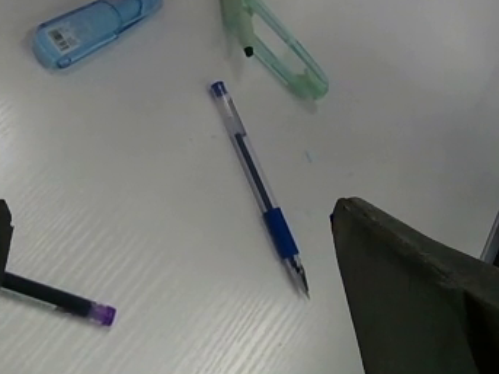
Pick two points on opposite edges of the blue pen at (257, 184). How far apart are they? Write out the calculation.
Actual size ≈ 13.9 cm
Opposite edges: (213, 83), (308, 297)
Size in the image = sqrt((308 - 213)^2 + (297 - 83)^2) = 234 px
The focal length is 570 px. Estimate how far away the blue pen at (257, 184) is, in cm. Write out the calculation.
Distance from the camera = focal length * actual size / size in the image = 570 * 13.9 / 234 = 33.9 cm
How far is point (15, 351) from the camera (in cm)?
25.7
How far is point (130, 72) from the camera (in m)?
0.334
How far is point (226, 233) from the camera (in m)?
0.322
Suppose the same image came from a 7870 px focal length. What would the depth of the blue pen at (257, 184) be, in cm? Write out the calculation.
Distance from the camera = focal length * actual size / size in the image = 7870 * 13.9 / 234 = 467.5 cm
